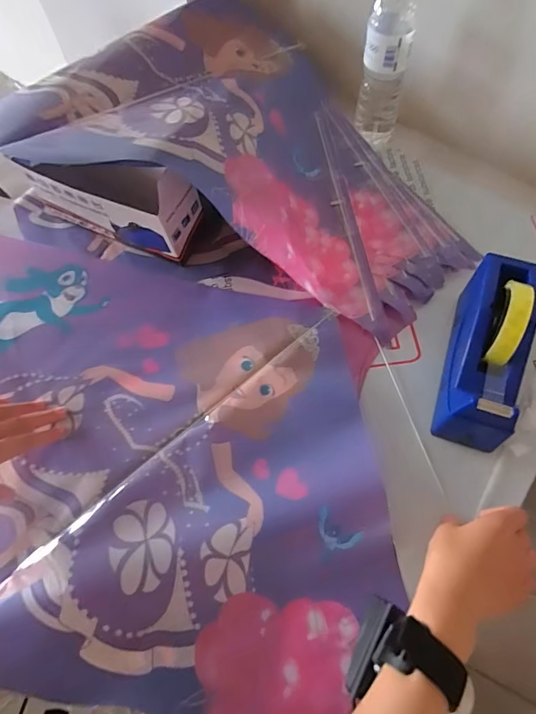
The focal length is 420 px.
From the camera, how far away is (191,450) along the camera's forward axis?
463mm

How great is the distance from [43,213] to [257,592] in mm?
585

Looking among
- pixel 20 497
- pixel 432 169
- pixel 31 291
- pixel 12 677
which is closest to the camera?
pixel 12 677

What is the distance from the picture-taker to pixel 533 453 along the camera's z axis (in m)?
0.420

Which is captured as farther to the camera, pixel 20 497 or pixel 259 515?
pixel 20 497

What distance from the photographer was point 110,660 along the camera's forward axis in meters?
0.388

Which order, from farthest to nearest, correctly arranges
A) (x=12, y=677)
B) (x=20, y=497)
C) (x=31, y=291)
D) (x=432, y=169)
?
(x=432, y=169) → (x=31, y=291) → (x=20, y=497) → (x=12, y=677)

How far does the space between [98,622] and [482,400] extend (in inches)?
16.12

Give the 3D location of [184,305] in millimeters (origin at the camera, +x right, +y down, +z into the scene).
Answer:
(-105, -69, 564)

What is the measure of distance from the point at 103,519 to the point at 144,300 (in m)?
0.274

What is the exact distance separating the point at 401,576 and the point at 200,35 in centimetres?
74.7

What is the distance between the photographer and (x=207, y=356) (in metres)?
0.521

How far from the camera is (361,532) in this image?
40.6 centimetres

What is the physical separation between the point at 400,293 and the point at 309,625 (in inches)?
15.39

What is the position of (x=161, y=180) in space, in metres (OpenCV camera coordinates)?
(-0.115, -0.198, 0.483)

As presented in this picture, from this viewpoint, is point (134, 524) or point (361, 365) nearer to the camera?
point (134, 524)

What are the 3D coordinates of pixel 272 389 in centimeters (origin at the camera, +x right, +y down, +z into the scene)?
(0.9, 3.7, 48.6)

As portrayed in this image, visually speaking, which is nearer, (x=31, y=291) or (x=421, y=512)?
(x=421, y=512)

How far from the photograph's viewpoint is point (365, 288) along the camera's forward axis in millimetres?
538

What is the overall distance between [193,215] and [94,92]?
0.180 m

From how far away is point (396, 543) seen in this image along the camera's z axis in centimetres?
41.4

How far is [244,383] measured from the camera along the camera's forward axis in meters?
0.495

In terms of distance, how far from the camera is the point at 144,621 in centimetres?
39.6
